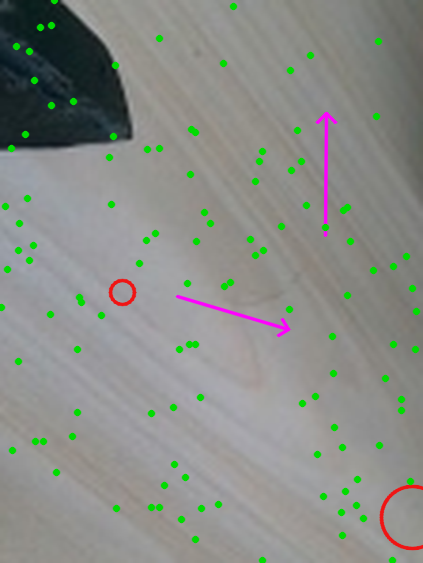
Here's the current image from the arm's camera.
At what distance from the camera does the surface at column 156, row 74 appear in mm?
195 millimeters

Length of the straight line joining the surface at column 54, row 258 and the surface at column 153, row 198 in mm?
30 millimeters

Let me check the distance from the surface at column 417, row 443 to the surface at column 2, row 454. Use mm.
139 millimeters

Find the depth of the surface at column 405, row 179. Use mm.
254 millimeters

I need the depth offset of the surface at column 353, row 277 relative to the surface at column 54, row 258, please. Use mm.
62 millimeters

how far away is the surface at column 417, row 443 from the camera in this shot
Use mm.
254 millimeters

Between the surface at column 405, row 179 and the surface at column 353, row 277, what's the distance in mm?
38 millimeters

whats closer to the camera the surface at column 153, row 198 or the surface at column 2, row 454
the surface at column 2, row 454

